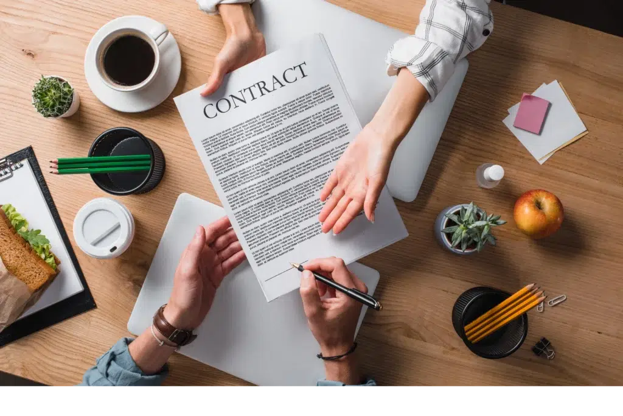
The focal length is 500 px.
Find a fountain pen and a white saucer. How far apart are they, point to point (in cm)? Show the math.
Fountain pen: pixel (345, 290), depth: about 67.2 cm
White saucer: pixel (151, 89), depth: about 73.0 cm
Difference across the image: about 39.5 cm
Depth difference = 73.0 - 67.2 = 5.8 cm
Distance = sqrt(difference across the image^2 + depth difference^2) = sqrt(39.5^2 + 5.8^2) = 39.9 cm
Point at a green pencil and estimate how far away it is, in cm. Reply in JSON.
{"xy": [102, 170], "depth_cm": 68.2}
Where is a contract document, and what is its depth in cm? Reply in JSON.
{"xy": [283, 161], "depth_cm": 68.0}
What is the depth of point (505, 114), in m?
0.748
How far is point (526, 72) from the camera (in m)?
0.749
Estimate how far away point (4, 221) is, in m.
0.716
